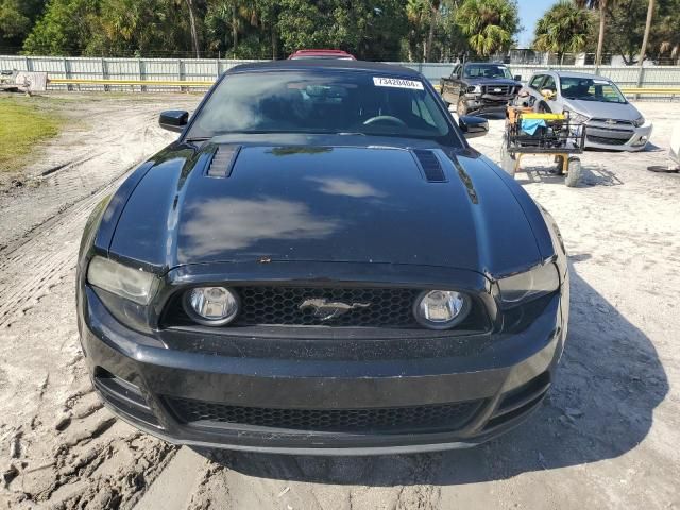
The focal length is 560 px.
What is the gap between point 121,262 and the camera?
6.38 ft

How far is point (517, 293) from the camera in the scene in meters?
1.94

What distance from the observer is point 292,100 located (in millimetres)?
3418

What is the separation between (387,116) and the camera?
3422mm

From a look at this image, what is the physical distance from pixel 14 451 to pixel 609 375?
285 centimetres

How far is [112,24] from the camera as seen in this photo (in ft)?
109

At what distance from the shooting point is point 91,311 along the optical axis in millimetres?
1955

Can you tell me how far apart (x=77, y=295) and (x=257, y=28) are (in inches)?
1400

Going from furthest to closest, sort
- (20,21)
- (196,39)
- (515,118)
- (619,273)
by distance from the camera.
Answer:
1. (20,21)
2. (196,39)
3. (515,118)
4. (619,273)

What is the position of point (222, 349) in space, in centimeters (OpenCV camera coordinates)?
(-38, 30, 180)

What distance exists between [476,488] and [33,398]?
2.03 meters

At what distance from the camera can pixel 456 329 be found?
1900 millimetres

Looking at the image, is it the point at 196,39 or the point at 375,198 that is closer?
the point at 375,198

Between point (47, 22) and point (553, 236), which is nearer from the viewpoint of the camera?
point (553, 236)

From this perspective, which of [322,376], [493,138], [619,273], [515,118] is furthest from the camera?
[493,138]

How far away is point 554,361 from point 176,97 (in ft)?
78.2

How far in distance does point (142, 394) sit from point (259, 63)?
280cm

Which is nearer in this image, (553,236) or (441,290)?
(441,290)

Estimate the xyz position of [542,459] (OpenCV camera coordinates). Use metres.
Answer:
(0.85, 0.86, 2.33)

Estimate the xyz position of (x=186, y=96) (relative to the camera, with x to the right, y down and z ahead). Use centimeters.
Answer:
(-672, -695, 2434)

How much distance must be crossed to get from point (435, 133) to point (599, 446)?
1.89 metres

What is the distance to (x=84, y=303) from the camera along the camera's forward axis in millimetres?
1995

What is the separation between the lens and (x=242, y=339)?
1828 mm
